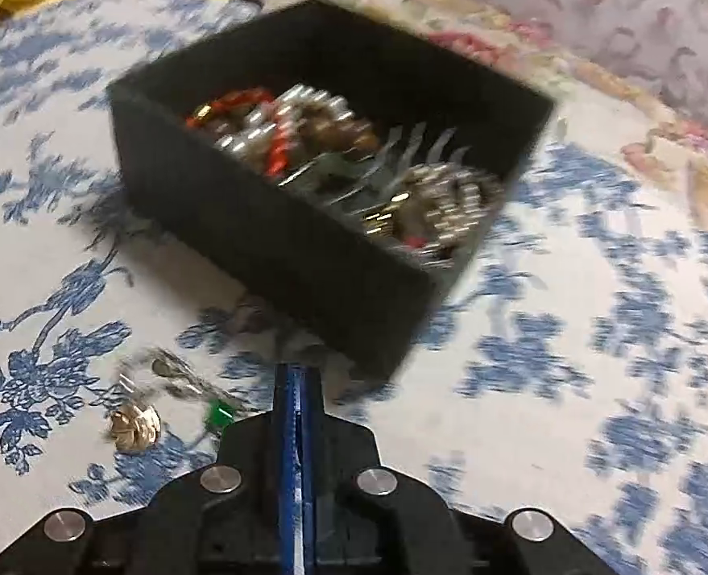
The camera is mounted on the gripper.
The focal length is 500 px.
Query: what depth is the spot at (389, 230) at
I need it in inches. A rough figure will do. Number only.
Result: 7
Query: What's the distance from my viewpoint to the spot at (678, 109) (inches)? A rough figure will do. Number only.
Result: 64
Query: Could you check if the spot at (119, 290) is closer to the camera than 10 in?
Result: yes
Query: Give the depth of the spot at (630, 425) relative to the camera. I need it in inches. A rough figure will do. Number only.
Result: 7
